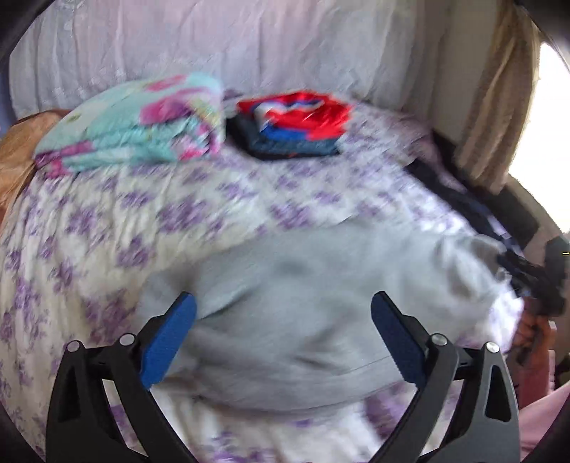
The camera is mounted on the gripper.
Check whether the distance from the camera to the floral bed at 107,220 is below 0.1 m. (yes/no)
no
Judge whether the surface at 412,196 lies more than 0.3 m away from the camera. (yes/no)
yes
how far is the floral bed at 107,220 from the surface at 239,186 in real life
0.207 m
Say the depth of the surface at 177,234.
0.240 m
